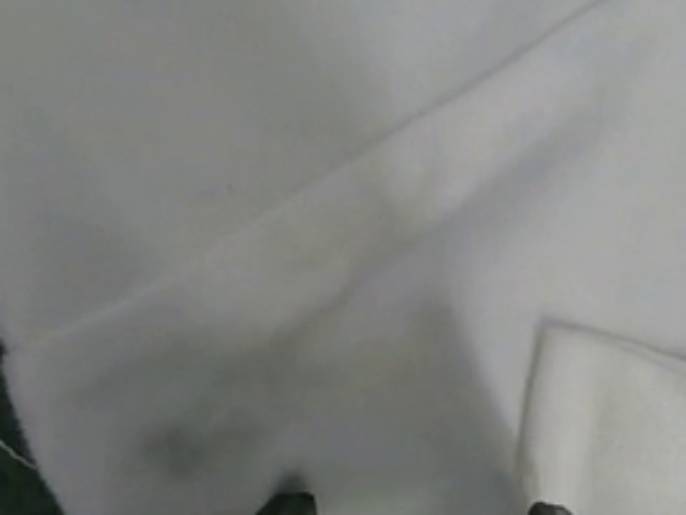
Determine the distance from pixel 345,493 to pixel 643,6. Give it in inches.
Around 3.4 inches, point to point.
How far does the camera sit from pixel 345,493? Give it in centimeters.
It's 15.7 centimeters away.
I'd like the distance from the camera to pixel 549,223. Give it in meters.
It's roughly 0.151 meters from the lens.
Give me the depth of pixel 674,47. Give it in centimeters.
I'd estimate 14.6 centimeters.
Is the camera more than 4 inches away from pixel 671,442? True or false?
true
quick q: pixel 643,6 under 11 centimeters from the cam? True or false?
false
